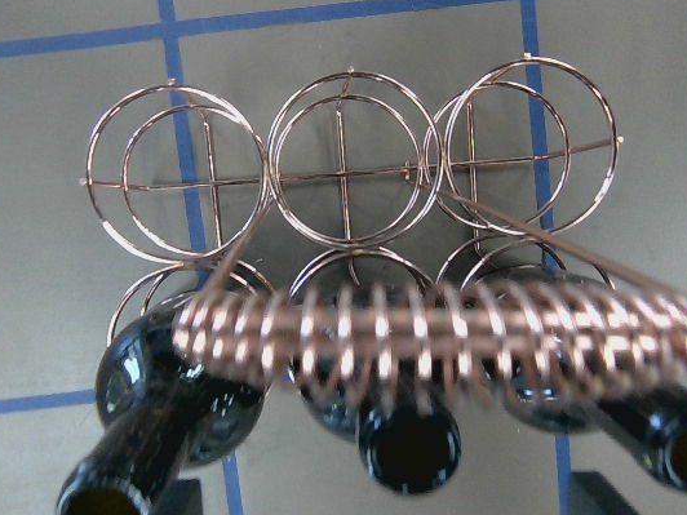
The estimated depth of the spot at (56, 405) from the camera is 41.2 centimeters.
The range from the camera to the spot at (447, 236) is 40.7 centimeters.
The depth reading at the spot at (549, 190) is 40.9 centimeters.
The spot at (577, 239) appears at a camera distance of 41.3 centimeters.
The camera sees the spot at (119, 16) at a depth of 38.8 centimeters.
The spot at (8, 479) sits 41.6 centimeters from the camera.
